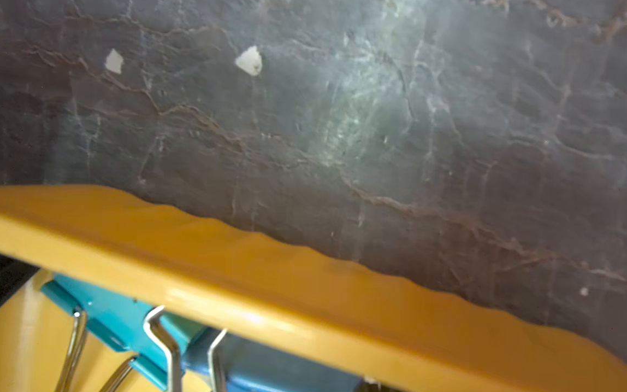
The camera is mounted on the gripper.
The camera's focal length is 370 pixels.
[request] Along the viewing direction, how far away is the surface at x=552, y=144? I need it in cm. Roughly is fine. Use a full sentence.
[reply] The surface at x=552, y=144 is at a depth of 10 cm.
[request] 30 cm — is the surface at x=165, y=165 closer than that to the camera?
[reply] yes
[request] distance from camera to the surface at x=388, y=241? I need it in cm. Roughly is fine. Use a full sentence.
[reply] Measured from the camera, the surface at x=388, y=241 is 12 cm away.
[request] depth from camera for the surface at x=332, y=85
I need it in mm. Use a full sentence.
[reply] The surface at x=332, y=85 appears at a camera distance of 119 mm.
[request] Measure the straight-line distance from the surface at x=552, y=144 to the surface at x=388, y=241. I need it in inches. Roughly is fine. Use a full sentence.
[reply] The 3D distance between the surface at x=552, y=144 and the surface at x=388, y=241 comes to 2 in.
